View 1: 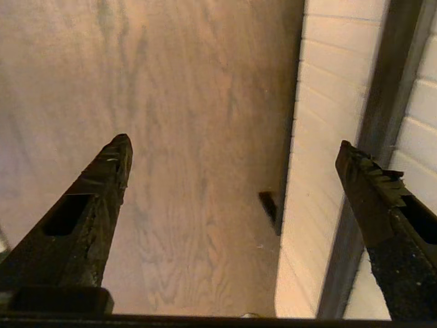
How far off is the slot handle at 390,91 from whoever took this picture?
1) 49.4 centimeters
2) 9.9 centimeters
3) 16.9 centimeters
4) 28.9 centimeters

3

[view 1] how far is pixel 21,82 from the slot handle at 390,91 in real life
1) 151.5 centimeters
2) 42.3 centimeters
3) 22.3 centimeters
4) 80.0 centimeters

2

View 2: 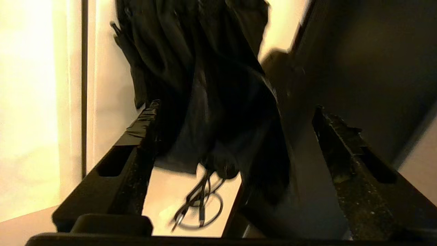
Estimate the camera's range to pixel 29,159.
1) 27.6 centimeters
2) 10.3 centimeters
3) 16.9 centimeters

1

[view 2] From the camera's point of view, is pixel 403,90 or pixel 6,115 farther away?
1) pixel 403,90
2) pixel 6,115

1

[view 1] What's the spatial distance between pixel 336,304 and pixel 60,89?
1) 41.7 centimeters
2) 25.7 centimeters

1

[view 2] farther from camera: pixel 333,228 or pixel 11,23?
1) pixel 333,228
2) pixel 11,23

1

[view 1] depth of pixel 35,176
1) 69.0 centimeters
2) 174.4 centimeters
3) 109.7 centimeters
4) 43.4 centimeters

4

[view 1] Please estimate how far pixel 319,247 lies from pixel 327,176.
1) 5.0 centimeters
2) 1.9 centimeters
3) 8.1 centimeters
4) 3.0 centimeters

3

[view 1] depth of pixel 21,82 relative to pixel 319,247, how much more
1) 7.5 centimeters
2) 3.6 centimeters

1

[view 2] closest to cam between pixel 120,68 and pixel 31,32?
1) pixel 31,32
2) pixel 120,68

2

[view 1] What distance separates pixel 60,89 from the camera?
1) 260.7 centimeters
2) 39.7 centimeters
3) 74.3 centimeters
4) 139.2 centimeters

2

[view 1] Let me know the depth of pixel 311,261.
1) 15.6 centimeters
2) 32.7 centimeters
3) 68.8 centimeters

2

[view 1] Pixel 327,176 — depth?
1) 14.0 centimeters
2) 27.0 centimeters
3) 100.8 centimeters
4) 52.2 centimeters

2

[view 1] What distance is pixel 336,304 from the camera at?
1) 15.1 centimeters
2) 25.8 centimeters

2

